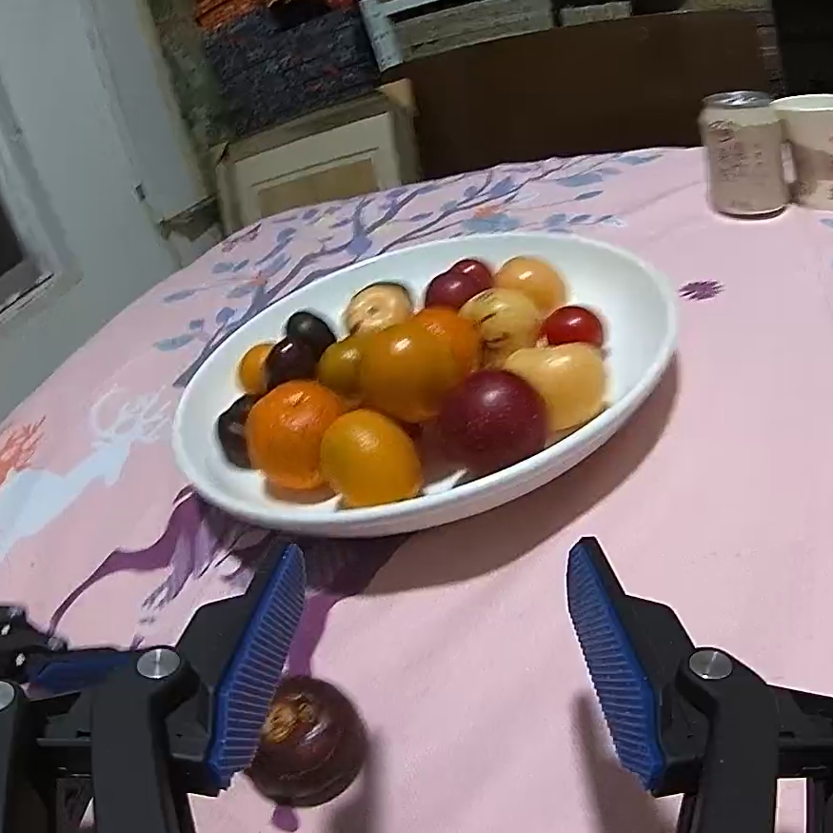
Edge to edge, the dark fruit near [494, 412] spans 34 millimeters.
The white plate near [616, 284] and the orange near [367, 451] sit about 172 millimeters from each other.
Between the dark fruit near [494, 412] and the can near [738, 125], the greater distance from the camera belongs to the can.
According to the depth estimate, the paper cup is 330 millimeters from the camera.
